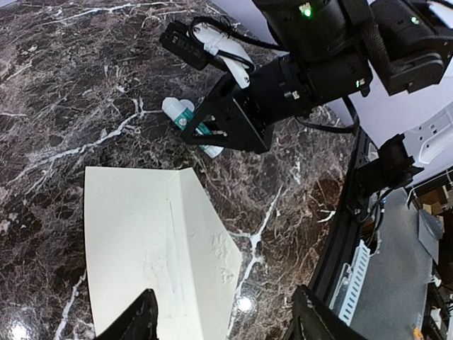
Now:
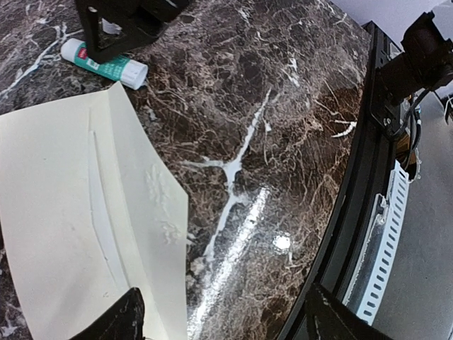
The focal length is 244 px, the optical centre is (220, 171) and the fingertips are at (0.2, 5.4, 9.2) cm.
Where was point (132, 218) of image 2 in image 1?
[194, 266]
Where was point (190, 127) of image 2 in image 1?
[232, 208]
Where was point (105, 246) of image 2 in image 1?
[174, 283]
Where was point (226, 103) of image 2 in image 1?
[254, 193]
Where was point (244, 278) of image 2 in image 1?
[257, 311]
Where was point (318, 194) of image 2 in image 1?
[305, 260]
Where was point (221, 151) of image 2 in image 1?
[249, 227]
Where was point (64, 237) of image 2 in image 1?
[144, 272]
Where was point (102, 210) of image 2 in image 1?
[174, 257]
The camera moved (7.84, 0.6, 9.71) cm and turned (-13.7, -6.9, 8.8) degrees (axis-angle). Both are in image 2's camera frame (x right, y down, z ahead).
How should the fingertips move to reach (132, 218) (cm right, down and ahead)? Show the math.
Same point in image 1: (194, 266)
Lens distortion: small
Corrected for the turn = (194, 266) rotated by (13.7, 6.9, -8.8) degrees = (234, 204)
Shift in x = 234 − 132 = 102 px
Pixels from centre = 234 − 220 = 14 px
Depth = (focal length × move right − pixels from centre × move ahead) ÷ shift = (244 × 7.84 − 14 × 9.71) ÷ 102 = (1912.96 − 135.94) ÷ 102 = 1777.02 ÷ 102 = 17.4 cm
Right of the camera ≈ -6.6 cm
Down from the camera ≈ 3.6 cm
Offset = (right, down, depth) − fingertips = (-6.6, 3.6, 17.4) − (0.2, 5.4, 9.2) = (-6.8, -1.8, 8.2) cm
Would the fingertips close on that exact spot? no
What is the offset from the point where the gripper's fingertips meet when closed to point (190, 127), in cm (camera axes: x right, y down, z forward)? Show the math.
Same point in image 1: (232, 208)
Lens distortion: small
Corrected for the turn = (232, 208) rotated by (13.7, 6.9, -8.8) degrees = (263, 145)
Shift in x = 263 − 190 = 73 px
Pixels from centre = 263 − 220 = 43 px
Depth = (focal length × move right − pixels from centre × move ahead) ÷ shift = (244 × 7.84 − 43 × 9.71) ÷ 73 = (1912.96 − 417.53) ÷ 73 = 1495.43 ÷ 73 = 20.5 cm
Right of the camera = (x − centre x) × depth ÷ focal length = (190 − 220) × 20.5 ÷ 244 = -2.5 cm
Down from the camera = (y − centre y) × depth ÷ focal length = (127 − 171) × 20.5 ÷ 244 = -3.7 cm
Offset = (right, down, depth) − fingertips = (-2.5, -3.7, 20.5) − (0.2, 5.4, 9.2) = (-2.7, -9.1, 11.3) cm
Would the fingertips close on that exact spot? no
